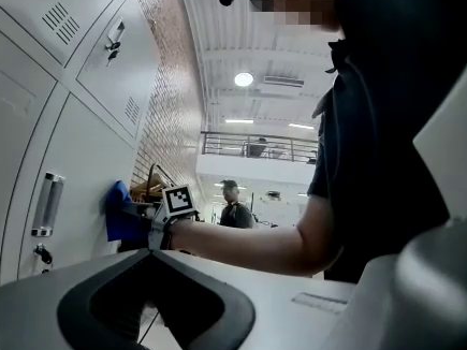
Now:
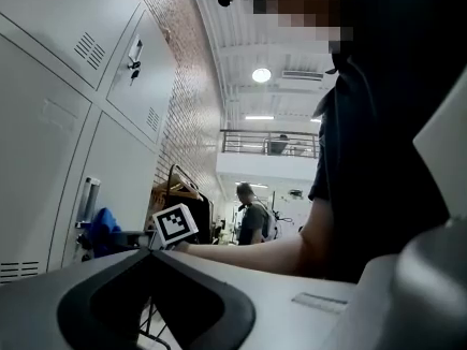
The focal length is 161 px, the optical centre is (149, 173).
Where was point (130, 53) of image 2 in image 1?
[110, 33]
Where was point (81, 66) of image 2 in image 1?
[47, 37]
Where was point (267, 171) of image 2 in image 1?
[246, 173]
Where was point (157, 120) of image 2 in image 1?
[137, 112]
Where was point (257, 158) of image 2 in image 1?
[236, 160]
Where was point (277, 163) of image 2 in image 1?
[256, 165]
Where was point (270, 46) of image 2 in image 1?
[253, 52]
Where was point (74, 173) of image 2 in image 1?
[30, 165]
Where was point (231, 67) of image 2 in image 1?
[214, 70]
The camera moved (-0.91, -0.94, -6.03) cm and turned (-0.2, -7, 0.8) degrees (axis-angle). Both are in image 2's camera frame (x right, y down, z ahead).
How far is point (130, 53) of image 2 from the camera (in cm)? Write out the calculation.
Same point in image 1: (110, 33)
Lens distortion: too large to triangulate
Depth ≈ 39.1 cm
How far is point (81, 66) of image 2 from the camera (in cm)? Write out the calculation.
Same point in image 1: (47, 37)
Lens distortion: too large to triangulate
Depth ≈ 27.0 cm
